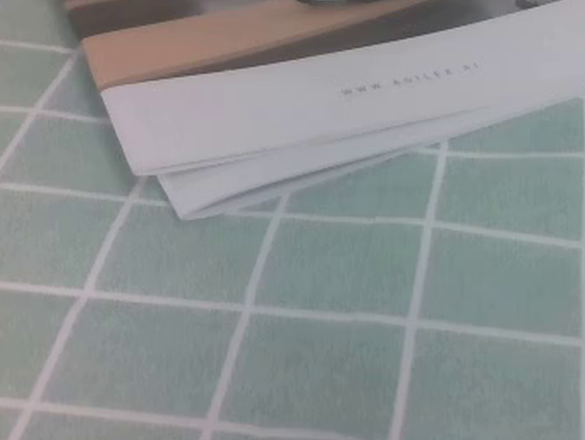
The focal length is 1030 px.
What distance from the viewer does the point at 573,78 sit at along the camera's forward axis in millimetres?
365

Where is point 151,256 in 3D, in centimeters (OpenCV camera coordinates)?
(-4.2, 1.1, 31.7)

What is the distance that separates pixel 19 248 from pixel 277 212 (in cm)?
7.8

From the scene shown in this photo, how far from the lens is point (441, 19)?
1.301ft

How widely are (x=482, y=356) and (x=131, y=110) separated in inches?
5.93

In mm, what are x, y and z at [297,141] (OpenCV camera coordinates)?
(2, -26, 345)

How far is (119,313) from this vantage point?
30.2cm

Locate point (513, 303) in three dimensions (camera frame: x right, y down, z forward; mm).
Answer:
(63, 24, 292)

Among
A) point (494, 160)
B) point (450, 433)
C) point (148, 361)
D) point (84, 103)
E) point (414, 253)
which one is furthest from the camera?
point (84, 103)

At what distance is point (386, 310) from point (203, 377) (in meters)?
0.054

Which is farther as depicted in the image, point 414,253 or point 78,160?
point 78,160

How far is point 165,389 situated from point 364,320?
57mm

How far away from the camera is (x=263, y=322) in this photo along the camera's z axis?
0.295 metres

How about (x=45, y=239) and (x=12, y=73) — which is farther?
(x=12, y=73)

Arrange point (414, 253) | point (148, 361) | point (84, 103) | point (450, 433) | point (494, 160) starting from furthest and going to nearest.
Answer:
point (84, 103) > point (494, 160) > point (414, 253) > point (148, 361) > point (450, 433)

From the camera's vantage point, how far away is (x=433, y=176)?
0.334 meters

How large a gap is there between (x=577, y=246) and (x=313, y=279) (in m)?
0.080

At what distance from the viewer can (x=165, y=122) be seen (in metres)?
0.352

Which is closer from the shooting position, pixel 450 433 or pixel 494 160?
pixel 450 433

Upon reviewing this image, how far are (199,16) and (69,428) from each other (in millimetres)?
184

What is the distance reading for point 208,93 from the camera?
36.3cm

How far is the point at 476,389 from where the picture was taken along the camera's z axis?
272 mm

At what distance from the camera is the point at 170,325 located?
0.297m
